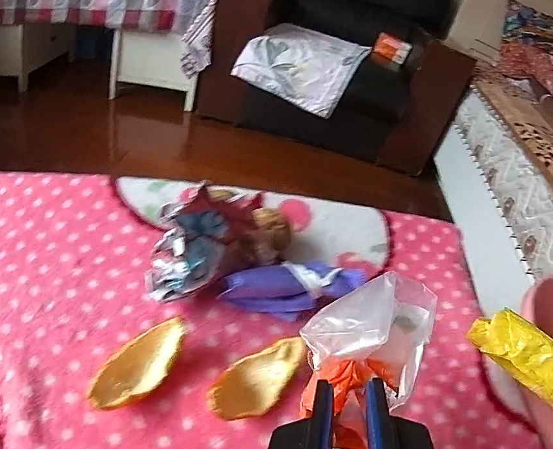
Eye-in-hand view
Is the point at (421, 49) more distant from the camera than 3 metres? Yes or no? No
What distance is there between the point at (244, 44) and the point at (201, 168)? 0.46 metres
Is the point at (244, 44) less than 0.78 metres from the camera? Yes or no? No
